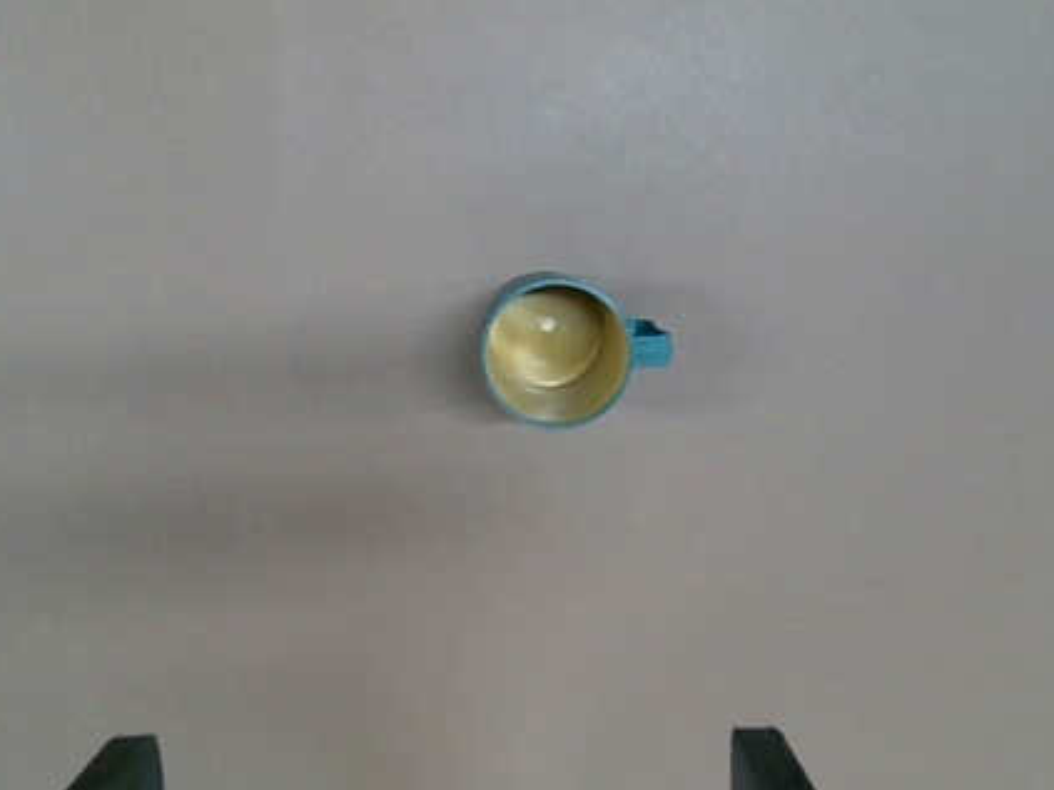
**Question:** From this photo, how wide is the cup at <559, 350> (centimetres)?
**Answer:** 9.8

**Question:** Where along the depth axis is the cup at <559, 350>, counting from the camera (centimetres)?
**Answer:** 60.7

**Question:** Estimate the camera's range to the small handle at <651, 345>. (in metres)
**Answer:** 0.572

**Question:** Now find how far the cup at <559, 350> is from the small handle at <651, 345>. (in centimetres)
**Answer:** 6.3

